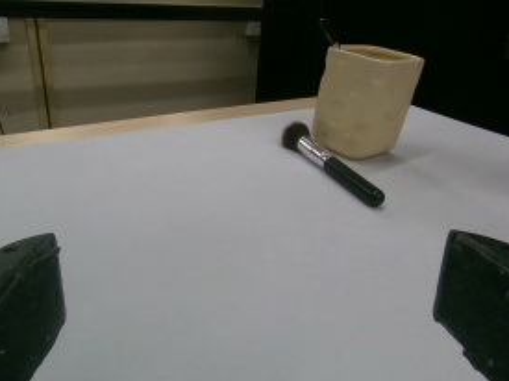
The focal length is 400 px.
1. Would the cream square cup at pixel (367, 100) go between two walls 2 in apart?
No.
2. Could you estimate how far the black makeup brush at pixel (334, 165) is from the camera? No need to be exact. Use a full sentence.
In camera coordinates, the black makeup brush at pixel (334, 165) has a depth of 16 in.
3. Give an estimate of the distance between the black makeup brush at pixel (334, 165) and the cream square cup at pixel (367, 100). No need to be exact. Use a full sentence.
The black makeup brush at pixel (334, 165) and the cream square cup at pixel (367, 100) are 3 in apart.
